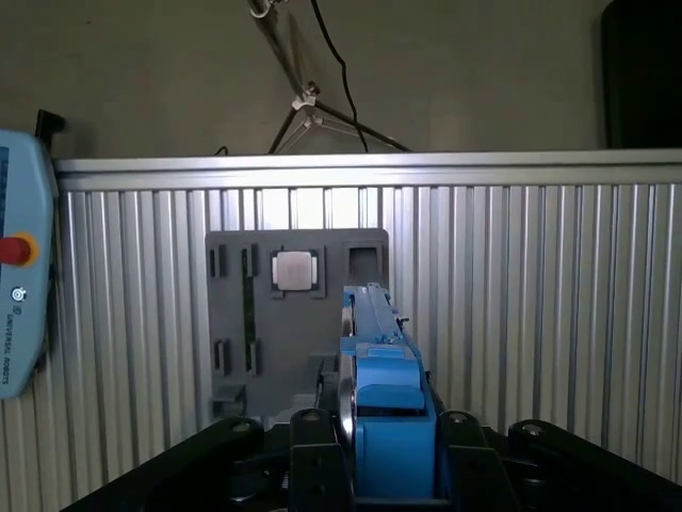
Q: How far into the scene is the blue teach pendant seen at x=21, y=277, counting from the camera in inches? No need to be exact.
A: Around 18 in.
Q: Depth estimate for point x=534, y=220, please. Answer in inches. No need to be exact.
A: I'd estimate 18 in.
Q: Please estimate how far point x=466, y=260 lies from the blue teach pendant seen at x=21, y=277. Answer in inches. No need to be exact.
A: Roughly 19 in in a straight line.
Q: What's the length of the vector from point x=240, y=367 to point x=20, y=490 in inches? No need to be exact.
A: Best guess: 12 in.
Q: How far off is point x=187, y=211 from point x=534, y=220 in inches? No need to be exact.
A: Around 15 in, point to point.
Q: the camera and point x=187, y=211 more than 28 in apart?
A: no
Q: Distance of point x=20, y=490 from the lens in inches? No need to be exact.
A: 20 in from the camera.
